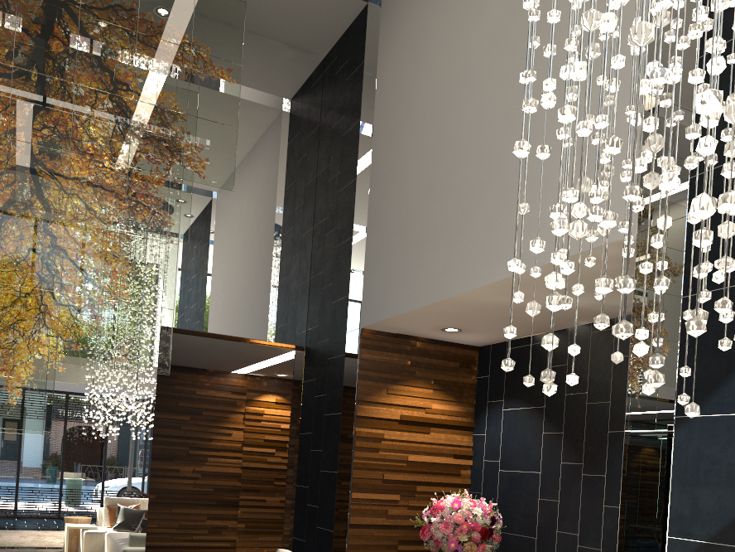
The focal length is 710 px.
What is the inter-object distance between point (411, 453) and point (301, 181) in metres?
3.25

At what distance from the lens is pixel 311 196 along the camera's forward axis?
816 cm

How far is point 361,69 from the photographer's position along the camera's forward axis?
7550mm

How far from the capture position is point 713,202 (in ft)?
4.51

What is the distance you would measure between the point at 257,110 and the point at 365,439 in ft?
12.2

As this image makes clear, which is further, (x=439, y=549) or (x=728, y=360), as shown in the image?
(x=439, y=549)

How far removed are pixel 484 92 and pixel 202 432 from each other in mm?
6473

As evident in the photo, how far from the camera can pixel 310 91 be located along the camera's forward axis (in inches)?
332

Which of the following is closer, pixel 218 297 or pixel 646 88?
pixel 646 88

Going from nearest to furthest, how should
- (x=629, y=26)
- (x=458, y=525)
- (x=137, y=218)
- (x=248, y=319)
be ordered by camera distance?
(x=629, y=26) < (x=458, y=525) < (x=137, y=218) < (x=248, y=319)

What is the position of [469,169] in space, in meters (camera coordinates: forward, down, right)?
(5.37, -0.72, 0.72)

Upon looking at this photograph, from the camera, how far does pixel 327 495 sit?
260 inches

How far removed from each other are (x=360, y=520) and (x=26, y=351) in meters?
3.10

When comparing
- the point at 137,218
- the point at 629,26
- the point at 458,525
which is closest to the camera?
the point at 629,26

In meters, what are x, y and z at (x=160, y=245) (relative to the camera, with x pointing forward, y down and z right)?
(6.38, -0.24, -1.77)

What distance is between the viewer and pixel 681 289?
3429 millimetres

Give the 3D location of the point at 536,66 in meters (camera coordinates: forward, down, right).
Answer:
(4.89, -1.24, 1.04)

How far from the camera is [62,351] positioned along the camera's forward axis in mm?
5821

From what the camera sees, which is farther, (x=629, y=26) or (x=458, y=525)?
(x=458, y=525)

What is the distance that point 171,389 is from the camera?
987 cm

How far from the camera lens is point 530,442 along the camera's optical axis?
20.0 feet

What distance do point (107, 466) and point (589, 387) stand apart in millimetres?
4450

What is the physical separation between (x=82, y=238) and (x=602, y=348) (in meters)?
4.27
